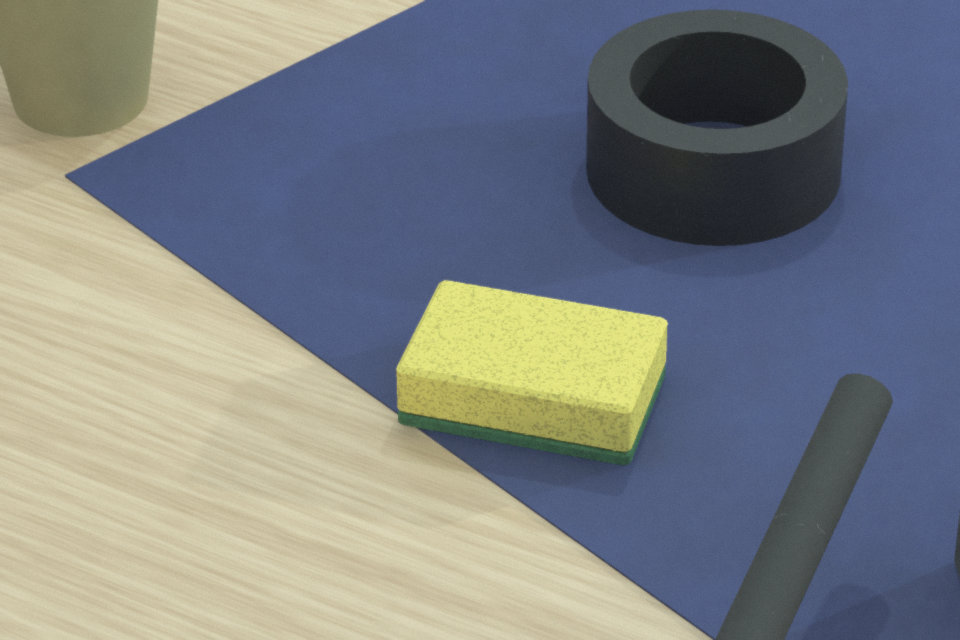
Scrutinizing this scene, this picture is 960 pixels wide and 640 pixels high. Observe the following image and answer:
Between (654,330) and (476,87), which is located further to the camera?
(476,87)

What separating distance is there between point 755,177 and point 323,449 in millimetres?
225

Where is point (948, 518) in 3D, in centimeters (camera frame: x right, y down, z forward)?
(17.9, 7.6, 122.3)

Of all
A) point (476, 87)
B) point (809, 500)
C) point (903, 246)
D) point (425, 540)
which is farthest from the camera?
point (476, 87)

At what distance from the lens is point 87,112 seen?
1422 millimetres

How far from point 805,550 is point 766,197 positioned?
0.859 ft

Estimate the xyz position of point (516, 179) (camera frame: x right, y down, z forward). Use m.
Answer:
(0.016, -0.062, 1.401)

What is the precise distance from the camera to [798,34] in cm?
140.4

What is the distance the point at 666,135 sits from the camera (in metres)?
1.343

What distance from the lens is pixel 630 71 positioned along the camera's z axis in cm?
138.2

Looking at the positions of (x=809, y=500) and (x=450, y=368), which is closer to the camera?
(x=809, y=500)

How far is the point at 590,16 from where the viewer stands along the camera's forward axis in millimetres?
1506

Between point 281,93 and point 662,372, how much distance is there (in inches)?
10.52

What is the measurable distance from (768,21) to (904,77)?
0.087 meters

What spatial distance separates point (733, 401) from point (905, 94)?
238mm

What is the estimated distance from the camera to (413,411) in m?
1.261

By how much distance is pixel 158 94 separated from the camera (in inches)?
57.42

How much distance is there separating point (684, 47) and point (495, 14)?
13.1 centimetres

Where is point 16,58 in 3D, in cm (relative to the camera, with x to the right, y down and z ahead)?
(-20.4, -11.5, 140.7)

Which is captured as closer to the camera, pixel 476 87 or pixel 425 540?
pixel 425 540

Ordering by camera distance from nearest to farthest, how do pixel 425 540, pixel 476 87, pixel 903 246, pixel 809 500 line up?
pixel 809 500 < pixel 425 540 < pixel 903 246 < pixel 476 87

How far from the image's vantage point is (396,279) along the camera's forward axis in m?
1.345

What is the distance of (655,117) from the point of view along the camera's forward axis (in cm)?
135.4
